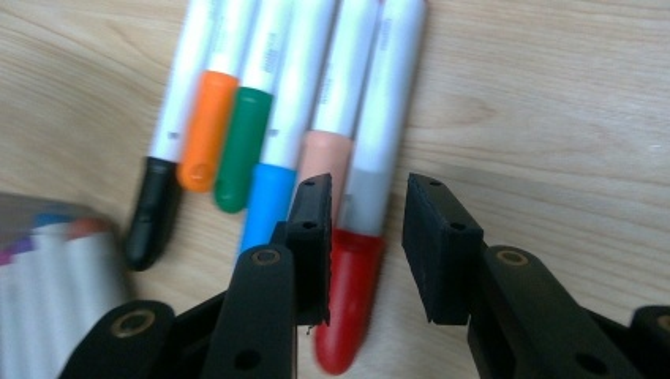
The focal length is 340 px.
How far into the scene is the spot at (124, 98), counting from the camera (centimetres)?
16.8 cm
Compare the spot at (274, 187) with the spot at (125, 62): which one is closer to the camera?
The spot at (274, 187)
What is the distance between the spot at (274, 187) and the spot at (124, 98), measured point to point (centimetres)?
10.5 cm
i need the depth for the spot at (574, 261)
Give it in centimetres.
10.4 cm
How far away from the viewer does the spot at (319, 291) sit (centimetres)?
7.6 cm
